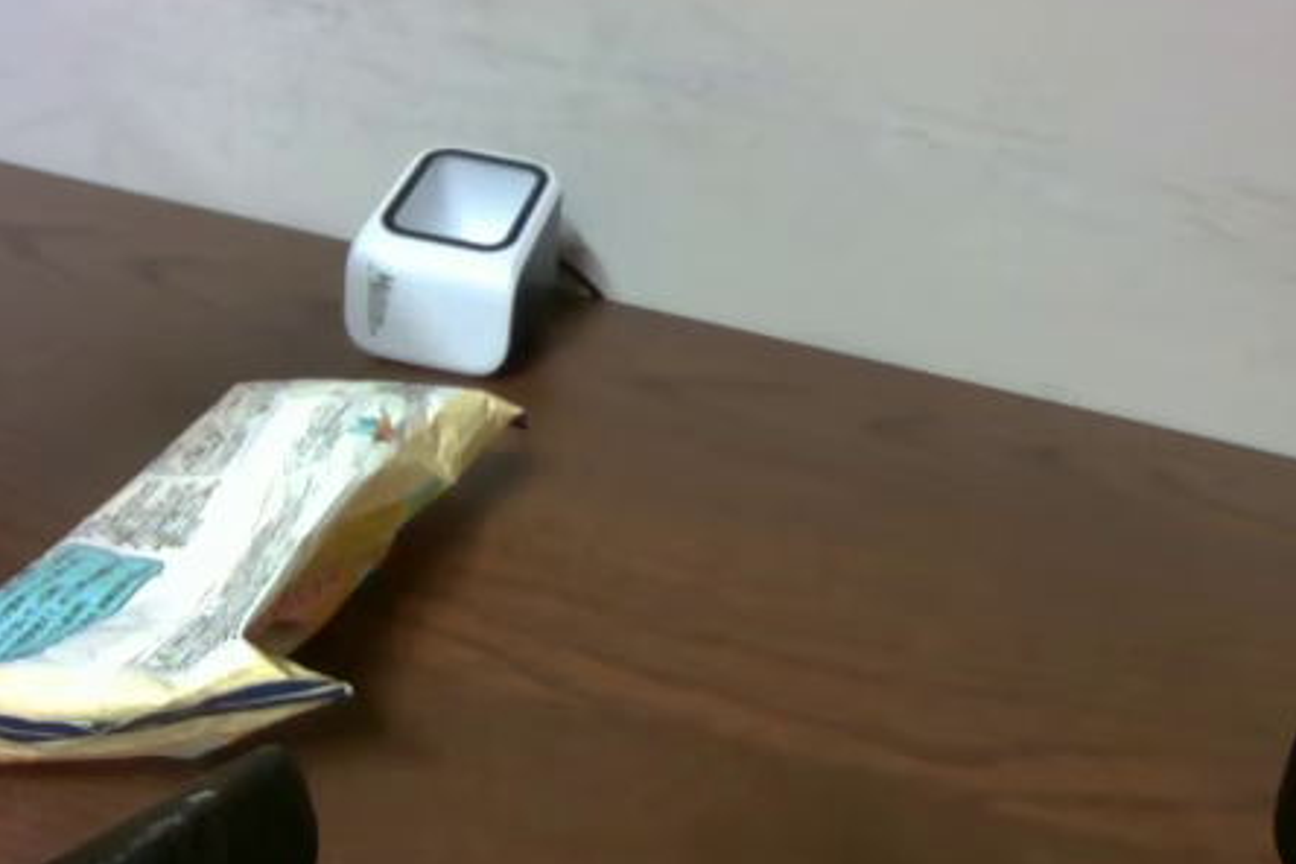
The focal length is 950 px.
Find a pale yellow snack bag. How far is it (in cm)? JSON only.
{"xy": [109, 661], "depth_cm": 24.7}
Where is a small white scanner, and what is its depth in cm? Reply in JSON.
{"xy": [453, 255], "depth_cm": 48.2}
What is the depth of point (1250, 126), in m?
0.524
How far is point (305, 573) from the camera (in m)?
0.285
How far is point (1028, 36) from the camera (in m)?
0.520
